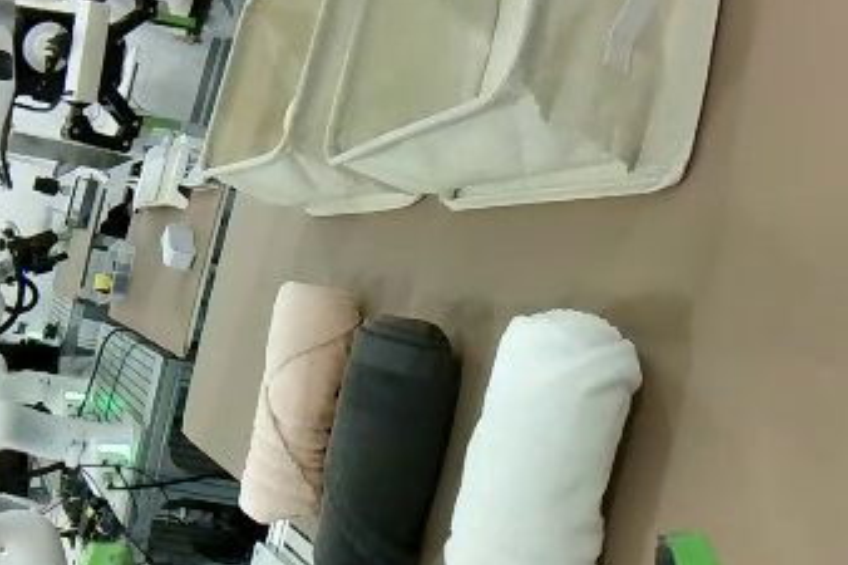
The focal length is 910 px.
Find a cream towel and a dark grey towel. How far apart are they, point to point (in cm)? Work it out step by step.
Cream towel: at (294, 395), depth ≈ 79.7 cm
Dark grey towel: at (385, 453), depth ≈ 63.3 cm
Offset in the image plane ≈ 9.0 cm
Depth offset = 79.7 - 63.3 = 16.4 cm
Total distance = √(offset in the image plane² + depth offset²) = √(9.0² + 16.4²) = 18.7 cm
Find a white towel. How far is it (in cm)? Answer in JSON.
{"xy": [538, 495], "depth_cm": 47.0}
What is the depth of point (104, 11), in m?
0.639
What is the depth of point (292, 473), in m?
0.795
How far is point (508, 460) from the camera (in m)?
0.478
